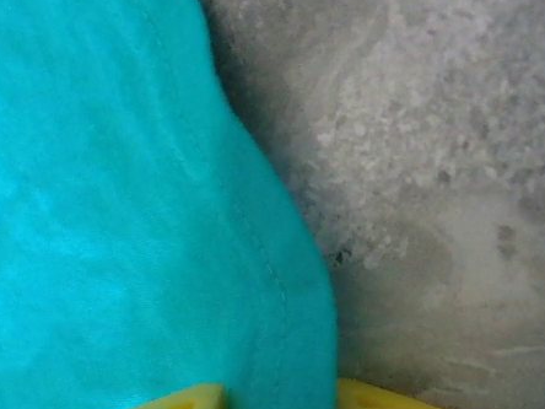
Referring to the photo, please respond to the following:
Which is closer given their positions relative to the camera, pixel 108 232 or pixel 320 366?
pixel 320 366

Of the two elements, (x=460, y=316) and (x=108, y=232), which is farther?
(x=108, y=232)

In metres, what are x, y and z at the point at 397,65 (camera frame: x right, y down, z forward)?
(0.018, -0.020, 0.070)

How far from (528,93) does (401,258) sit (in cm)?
3.0

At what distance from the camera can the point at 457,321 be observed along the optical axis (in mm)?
75

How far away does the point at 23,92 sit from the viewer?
11.1 centimetres

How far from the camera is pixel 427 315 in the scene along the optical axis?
7.8 cm

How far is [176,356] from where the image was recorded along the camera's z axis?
0.106 meters

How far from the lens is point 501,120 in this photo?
65 mm

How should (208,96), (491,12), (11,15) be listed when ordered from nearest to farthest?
(491,12) < (208,96) < (11,15)

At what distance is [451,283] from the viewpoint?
74 millimetres

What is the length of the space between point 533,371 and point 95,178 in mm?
91

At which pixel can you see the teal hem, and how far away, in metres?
(60, 172), 0.112 metres

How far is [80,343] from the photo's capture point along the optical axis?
0.124 metres

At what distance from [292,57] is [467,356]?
0.056 m

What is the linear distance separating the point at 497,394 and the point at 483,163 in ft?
0.122

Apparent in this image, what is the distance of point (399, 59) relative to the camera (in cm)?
7.0

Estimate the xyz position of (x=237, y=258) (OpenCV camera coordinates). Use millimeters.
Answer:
(-7, 10, 90)
